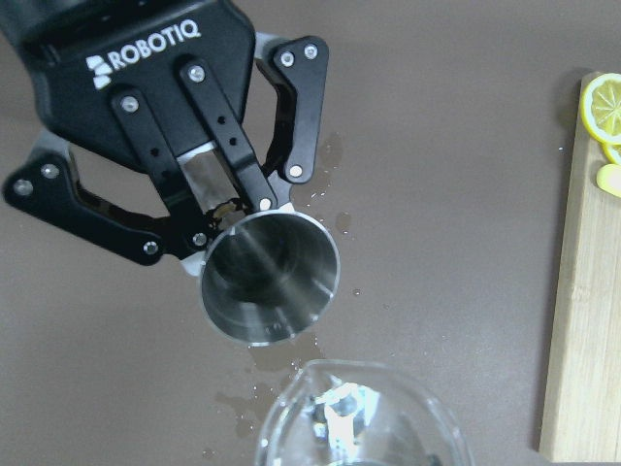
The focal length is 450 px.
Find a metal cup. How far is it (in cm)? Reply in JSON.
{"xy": [270, 271], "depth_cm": 17.4}
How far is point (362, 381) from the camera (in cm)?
35.5
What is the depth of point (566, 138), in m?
0.385
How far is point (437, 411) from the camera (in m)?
0.369
